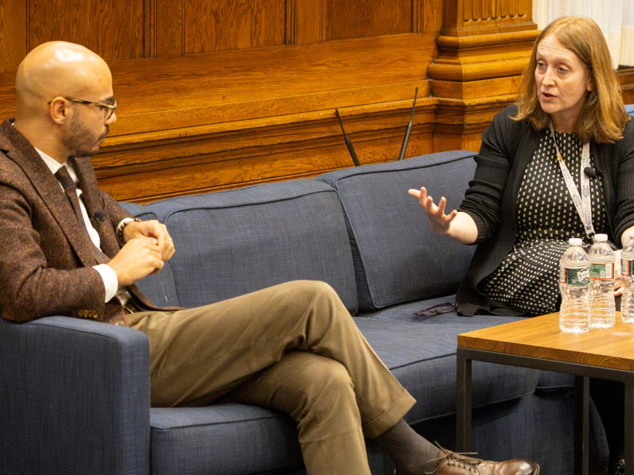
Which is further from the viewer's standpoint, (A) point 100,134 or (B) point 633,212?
(B) point 633,212

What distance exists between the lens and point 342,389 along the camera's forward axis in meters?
5.43

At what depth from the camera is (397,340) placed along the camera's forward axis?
6.50m

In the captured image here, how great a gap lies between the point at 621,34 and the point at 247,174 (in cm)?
331

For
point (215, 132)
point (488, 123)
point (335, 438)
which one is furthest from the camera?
point (488, 123)

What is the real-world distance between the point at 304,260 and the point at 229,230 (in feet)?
1.04

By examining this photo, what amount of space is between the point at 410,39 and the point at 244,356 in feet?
13.6

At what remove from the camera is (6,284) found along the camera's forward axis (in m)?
5.14

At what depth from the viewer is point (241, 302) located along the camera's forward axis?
5.56m

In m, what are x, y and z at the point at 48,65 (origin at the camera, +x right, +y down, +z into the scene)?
(-0.56, -0.36, 5.45)

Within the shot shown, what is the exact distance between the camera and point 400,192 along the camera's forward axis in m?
7.51

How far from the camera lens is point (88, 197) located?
18.8 ft

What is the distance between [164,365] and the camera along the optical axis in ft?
18.3

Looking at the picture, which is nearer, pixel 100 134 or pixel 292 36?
pixel 100 134

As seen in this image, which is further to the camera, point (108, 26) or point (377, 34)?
point (377, 34)

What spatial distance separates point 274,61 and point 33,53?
316 centimetres

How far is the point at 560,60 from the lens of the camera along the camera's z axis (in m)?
6.93

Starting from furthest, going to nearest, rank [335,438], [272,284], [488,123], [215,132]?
[488,123] → [215,132] → [272,284] → [335,438]

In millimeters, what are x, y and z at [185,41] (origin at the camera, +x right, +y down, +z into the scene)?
(-413, -616, 8153)

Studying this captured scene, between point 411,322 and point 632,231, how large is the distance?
2.15ft

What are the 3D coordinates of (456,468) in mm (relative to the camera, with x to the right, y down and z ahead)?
(302, 501, 5630)

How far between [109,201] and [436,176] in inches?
74.0

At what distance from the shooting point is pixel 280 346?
216 inches
